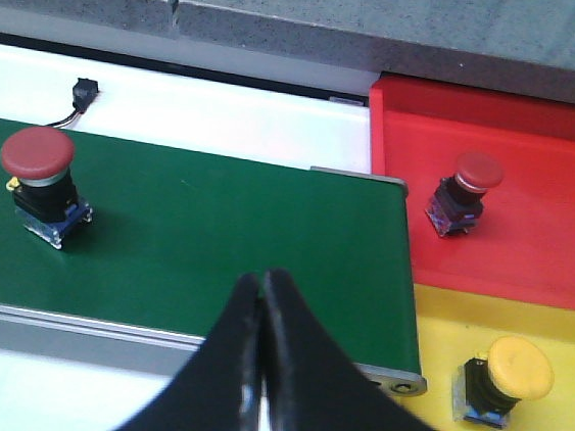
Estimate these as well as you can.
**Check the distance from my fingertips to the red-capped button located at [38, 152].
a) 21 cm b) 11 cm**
a) 21 cm

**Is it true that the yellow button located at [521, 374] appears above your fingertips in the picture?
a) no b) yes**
a) no

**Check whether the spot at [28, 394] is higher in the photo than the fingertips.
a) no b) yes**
a) no

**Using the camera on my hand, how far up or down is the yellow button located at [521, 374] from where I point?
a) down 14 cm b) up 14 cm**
a) down 14 cm

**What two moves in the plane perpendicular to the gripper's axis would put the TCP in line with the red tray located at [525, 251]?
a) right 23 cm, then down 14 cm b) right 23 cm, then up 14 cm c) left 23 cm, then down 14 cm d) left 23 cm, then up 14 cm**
a) right 23 cm, then down 14 cm

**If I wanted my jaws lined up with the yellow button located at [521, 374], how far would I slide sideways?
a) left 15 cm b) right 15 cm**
b) right 15 cm

